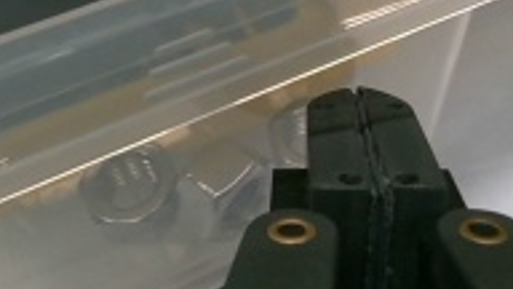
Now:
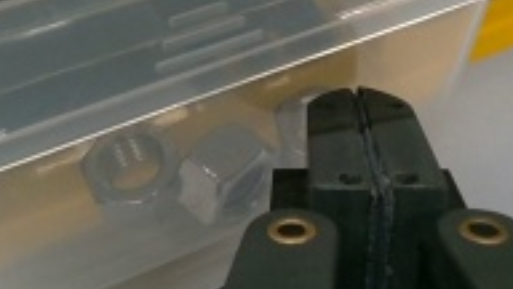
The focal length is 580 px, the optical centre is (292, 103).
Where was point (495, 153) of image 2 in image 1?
[456, 105]
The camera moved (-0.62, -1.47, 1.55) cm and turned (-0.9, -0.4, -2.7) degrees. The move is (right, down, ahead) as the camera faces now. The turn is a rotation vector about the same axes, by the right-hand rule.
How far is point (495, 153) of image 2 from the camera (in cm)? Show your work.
In image 1: (456, 105)
Lens distortion: small
Without the rotation = (456, 105) rotated by (0.9, 0.4, 2.7) degrees = (460, 104)
Disparity in y = 104 - 153 = -49 px
Pixels from centre = 104 - 103 = 1 px
Depth = (focal length * move down - pixels from centre * move ahead) / disparity = (580 * (-1.47) - 1 * 1.55) / (-49) = (-852.6 - 1.55) / (-49) = -854.15 / (-49) = 17.4 cm
